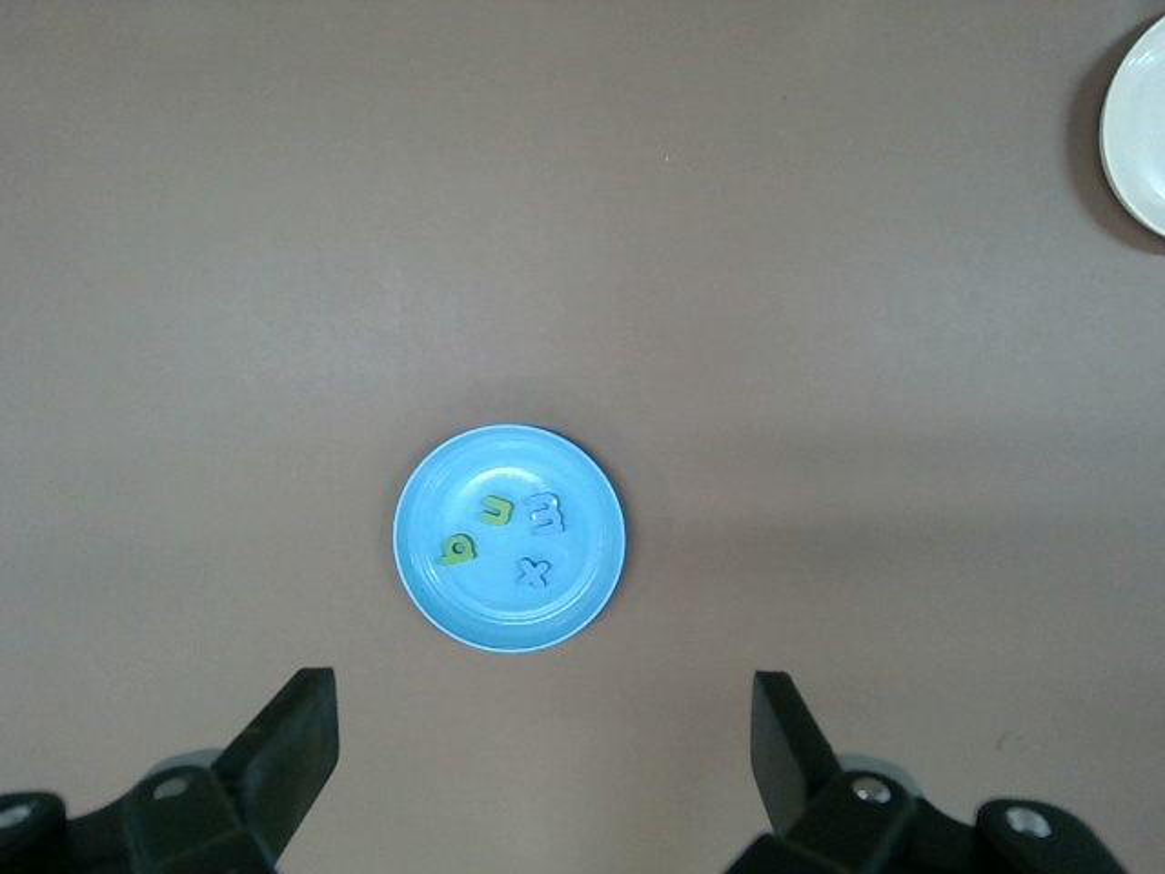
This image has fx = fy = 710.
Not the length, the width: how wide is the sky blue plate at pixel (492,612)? 20.1 cm.
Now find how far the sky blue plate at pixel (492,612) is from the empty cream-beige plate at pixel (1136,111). 68.0 cm.
